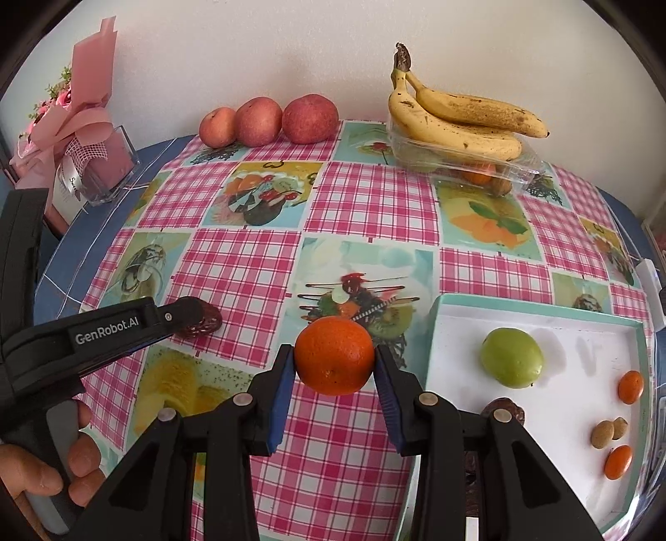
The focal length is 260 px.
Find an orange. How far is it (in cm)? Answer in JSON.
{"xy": [334, 355], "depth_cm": 10.6}
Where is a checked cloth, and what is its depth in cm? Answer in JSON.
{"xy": [366, 200], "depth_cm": 24.3}
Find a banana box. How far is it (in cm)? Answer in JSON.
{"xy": [462, 154], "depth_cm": 20.3}
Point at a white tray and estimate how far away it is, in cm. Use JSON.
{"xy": [541, 316], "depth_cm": 15.7}
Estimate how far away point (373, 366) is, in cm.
11.2
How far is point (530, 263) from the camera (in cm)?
19.2
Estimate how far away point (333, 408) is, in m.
0.160
